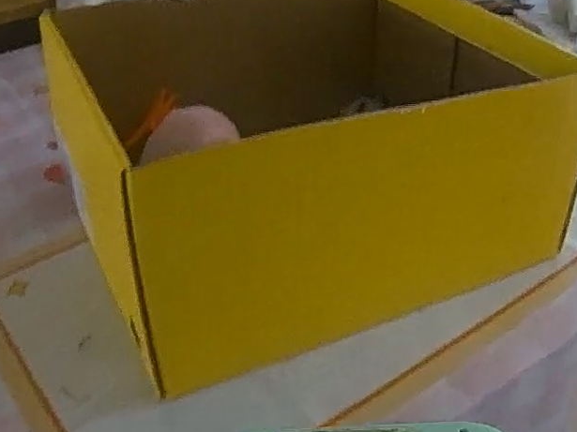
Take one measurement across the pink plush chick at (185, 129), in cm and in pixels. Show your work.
Real size ≈ 5.0 cm
Edge pixels: (146, 140), (228, 118)
Apparent size = sqrt((228 - 146)^2 + (140 - 118)^2) = 85 px
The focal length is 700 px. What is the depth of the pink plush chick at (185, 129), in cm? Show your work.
Depth = focal length * real size / apparent size = 700 * 5.0 / 85 = 41.2 cm
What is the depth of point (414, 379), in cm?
32.1
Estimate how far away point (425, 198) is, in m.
0.306
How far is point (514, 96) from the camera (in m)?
0.298
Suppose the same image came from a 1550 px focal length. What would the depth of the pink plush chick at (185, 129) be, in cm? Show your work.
Depth = focal length * real size / apparent size = 1550 * 5.0 / 85 = 91.2 cm
